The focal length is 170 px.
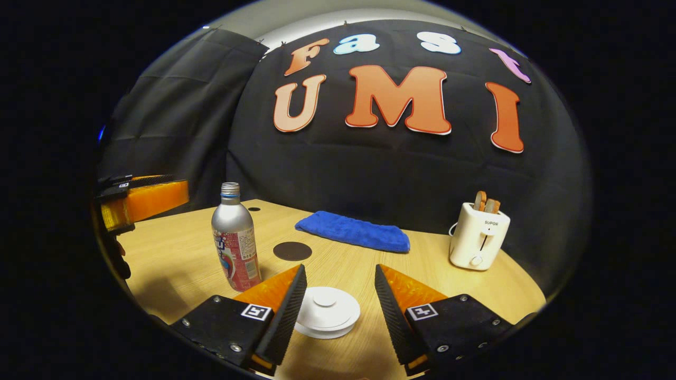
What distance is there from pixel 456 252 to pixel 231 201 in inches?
21.08

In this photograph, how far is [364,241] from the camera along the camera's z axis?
517mm

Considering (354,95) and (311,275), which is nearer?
(311,275)

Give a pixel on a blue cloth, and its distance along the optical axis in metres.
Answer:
(353, 232), 0.575 metres

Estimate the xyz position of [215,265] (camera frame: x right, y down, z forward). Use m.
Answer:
(-0.297, 0.194, 0.288)

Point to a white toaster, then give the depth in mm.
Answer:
(478,238), 306 mm

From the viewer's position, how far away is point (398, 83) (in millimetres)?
519

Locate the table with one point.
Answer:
(174, 264)

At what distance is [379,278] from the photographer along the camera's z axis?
0.125 m

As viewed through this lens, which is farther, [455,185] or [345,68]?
[345,68]

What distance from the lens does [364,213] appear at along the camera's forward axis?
712mm

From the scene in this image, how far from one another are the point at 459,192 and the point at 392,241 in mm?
331

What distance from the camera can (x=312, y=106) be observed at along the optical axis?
0.714 metres

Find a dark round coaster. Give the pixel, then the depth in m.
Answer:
(292, 250), 0.437 m

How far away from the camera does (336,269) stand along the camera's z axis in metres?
0.370

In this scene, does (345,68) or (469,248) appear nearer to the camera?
(469,248)

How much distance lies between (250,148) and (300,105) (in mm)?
475

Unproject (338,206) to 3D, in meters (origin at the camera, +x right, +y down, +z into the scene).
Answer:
(-0.003, 0.064, 0.755)

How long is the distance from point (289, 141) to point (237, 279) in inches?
30.10

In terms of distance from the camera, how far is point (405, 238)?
1.751ft

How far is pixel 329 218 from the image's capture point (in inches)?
27.70
